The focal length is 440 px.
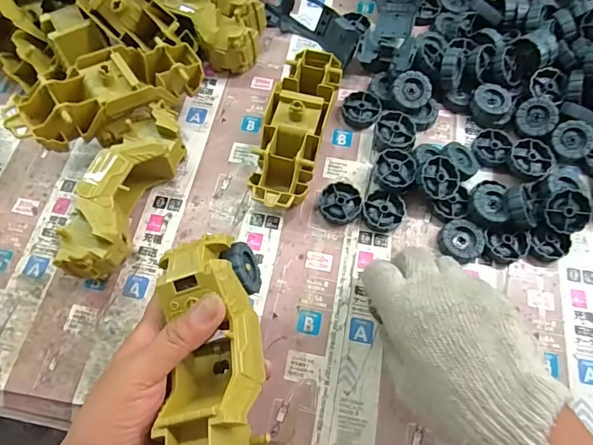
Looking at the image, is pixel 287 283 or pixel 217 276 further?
pixel 287 283

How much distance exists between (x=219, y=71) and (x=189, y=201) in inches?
6.38

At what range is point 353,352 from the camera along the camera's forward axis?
367mm

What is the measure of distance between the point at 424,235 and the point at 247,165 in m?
0.183

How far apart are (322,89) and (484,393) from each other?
0.974 feet

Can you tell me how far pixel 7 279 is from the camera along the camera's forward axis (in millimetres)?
388

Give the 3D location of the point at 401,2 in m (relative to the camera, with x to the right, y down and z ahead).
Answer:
(0.120, -0.253, 0.510)

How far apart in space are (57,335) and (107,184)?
0.135 m

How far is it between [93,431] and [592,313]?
15.80 inches

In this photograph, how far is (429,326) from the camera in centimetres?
28.6

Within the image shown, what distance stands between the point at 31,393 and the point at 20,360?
29mm

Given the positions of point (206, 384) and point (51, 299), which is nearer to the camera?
point (206, 384)

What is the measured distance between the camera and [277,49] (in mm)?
504

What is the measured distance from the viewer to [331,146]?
44.7 cm

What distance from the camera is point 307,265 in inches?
15.61

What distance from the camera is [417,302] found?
0.299 metres

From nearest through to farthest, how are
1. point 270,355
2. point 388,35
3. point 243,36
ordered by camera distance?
point 270,355 → point 243,36 → point 388,35

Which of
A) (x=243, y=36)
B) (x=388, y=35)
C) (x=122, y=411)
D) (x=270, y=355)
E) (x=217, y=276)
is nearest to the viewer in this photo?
(x=122, y=411)

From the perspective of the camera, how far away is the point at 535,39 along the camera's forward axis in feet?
1.490

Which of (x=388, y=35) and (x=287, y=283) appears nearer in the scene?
(x=287, y=283)

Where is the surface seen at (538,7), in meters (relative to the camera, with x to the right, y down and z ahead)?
(0.260, -0.232, 0.483)

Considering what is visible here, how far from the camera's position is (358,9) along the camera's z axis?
21.01 inches

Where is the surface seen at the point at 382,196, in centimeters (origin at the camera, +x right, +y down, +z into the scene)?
(8.0, -2.4, 41.4)
